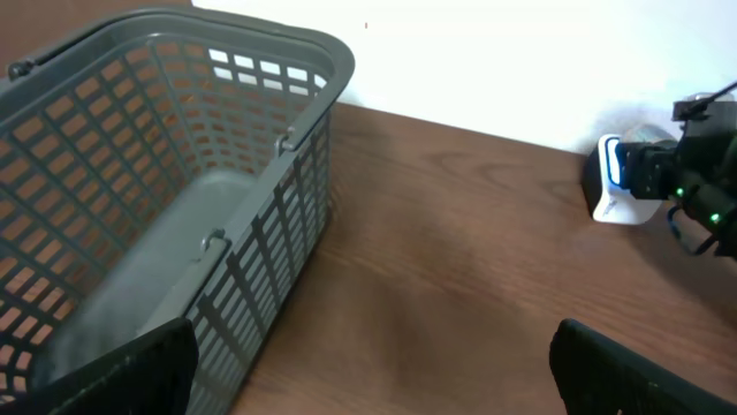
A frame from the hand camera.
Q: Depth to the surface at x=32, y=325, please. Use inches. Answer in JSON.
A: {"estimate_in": 16.4}
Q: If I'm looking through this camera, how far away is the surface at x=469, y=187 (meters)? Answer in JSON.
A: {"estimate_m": 0.633}
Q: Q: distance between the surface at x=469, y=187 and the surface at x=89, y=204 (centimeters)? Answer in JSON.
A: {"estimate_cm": 53.5}
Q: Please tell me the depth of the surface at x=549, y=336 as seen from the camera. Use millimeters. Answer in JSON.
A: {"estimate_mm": 480}
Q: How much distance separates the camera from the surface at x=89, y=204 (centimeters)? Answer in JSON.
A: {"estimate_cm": 43.2}
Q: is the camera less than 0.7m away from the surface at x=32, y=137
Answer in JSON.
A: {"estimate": true}
